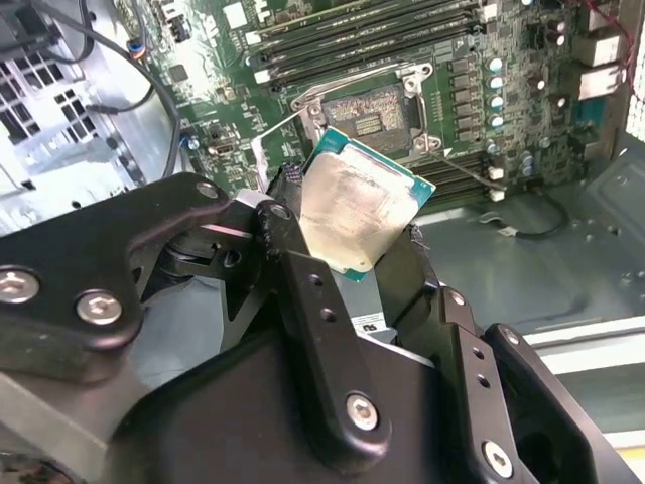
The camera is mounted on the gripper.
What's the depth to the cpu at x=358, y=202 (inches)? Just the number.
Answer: 5.6
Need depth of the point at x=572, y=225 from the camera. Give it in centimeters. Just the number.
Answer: 28.5
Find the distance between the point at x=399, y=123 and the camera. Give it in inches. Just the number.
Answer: 11.6
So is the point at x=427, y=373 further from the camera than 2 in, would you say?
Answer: Yes
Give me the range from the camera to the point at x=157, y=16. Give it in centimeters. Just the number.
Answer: 26.1
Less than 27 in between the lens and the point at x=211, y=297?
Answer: Yes
